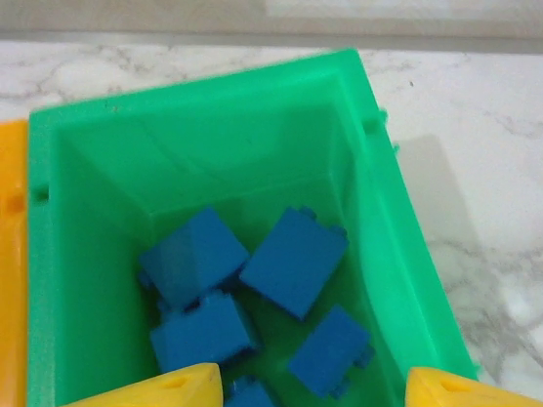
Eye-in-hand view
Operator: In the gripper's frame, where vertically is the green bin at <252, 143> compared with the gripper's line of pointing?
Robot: Around 40 millimetres up, I think.
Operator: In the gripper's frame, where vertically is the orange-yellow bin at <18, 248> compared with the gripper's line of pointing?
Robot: Around 19 millimetres up, I think.
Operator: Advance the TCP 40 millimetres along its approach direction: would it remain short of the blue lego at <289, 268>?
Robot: yes
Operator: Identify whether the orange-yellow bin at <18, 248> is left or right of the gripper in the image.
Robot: Left, I think.
